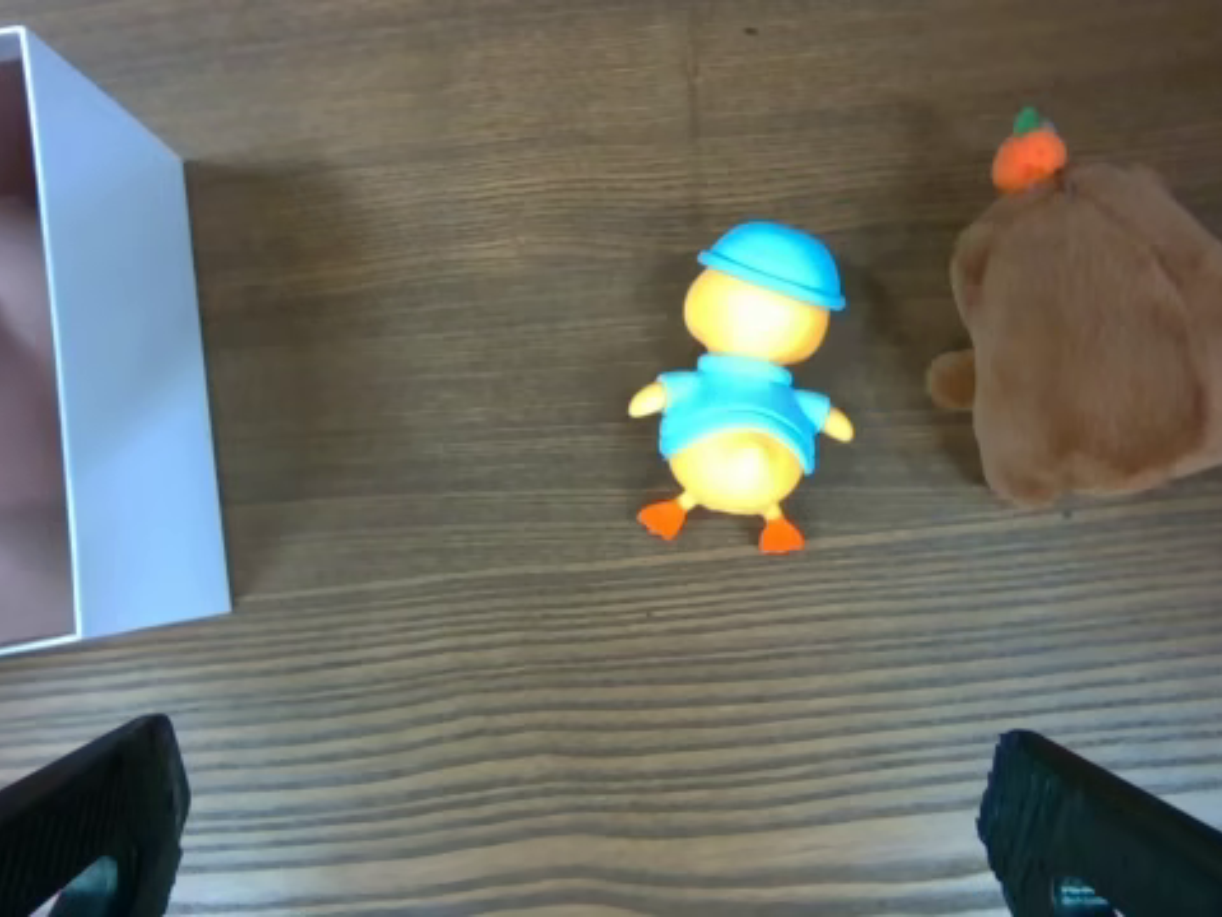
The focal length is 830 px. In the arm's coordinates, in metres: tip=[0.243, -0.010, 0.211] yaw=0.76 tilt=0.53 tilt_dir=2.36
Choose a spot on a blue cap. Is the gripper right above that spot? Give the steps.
Blue cap: pixel (772, 255)
Spot straight below the gripper: (608, 606)
Error right in the picture: about 0.055 m
Error up in the picture: about 0.122 m
Picture right, in the arm's axes = (cos(yaw), sin(yaw)) = (cos(0.76), sin(0.76)) = (0.725, 0.689)
Picture up, in the arm's axes = (-sin(yaw), cos(yaw)) = (-0.689, 0.725)
Move = error right * picture right + error up * picture up = 0.055 * (0.725, 0.689) + 0.122 * (-0.689, 0.725) = (-0.044, 0.126) m
Target = tip + move = (0.243, -0.010) + (-0.044, 0.126) = (0.199, 0.116) m
Distance to move = sqrt((-0.044)^2 + 0.126^2) = 0.133 m
Lined up (within 0.02 m)? 0.133 >= 0.02, so no
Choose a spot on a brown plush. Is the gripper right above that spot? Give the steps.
Brown plush: pixel (1123, 370)
Spot straight below the gripper: (608, 606)
Error right in the picture: about 0.153 m
Error up in the picture: about 0.077 m
Picture right, in the arm's axes = (cos(yaw), sin(yaw)) = (cos(0.76), sin(0.76)) = (0.725, 0.689)
Picture up, in the arm's axes = (-sin(yaw), cos(yaw)) = (-0.689, 0.725)
Move = error right * picture right + error up * picture up = 0.153 * (0.725, 0.689) + 0.077 * (-0.689, 0.725) = (0.058, 0.161) m
Target = tip + move = (0.243, -0.010) + (0.058, 0.161) = (0.301, 0.151) m
Distance to move = sqrt(0.058^2 + 0.161^2) = 0.171 m
Lined up (within 0.02 m)? 0.171 >= 0.02, so no
